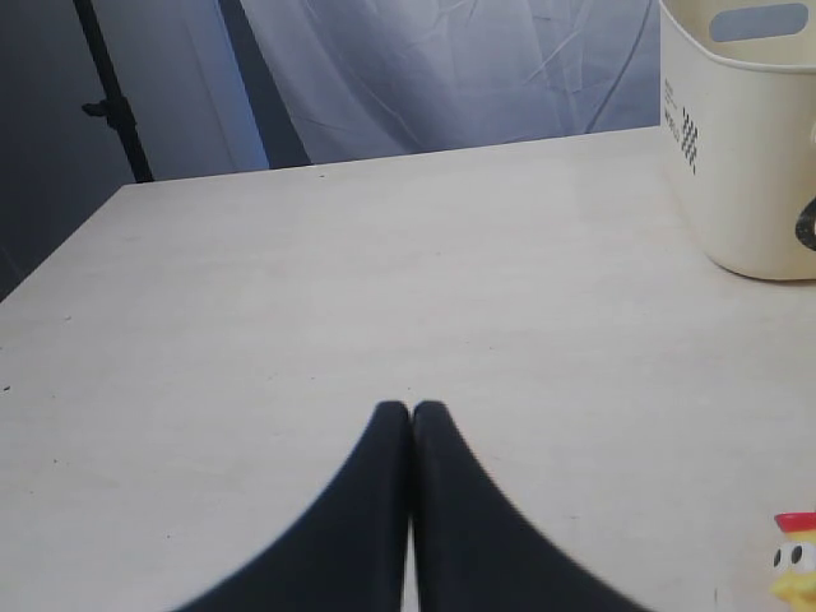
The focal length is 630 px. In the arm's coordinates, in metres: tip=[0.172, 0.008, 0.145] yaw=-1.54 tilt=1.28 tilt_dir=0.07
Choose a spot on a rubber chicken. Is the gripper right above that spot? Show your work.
Rubber chicken: at (794, 560)
Spot straight below the gripper: below the image
Gap right in the image ≈ 0.139 m
Gap up in the image ≈ 0.063 m
Image right, in the arm's axes = (cos(yaw), sin(yaw)) = (cos(-1.54), sin(-1.54)) = (0.031, -1.000)
Image up, in the arm's axes = (-sin(yaw), cos(yaw)) = (1.000, 0.031)
Move = gap right × image right + gap up × image up = 0.139 × (0.031, -1.000) + 0.063 × (1.000, 0.031) = (0.067, -0.137) m
Goal = tip + move = (0.172, 0.008) + (0.067, -0.137) = (0.239, -0.129) m
Distance to move = √(0.067² + (-0.137)²) = 0.153 m
Lined up (within 0.02 m)? 0.153 ≥ 0.02, so no
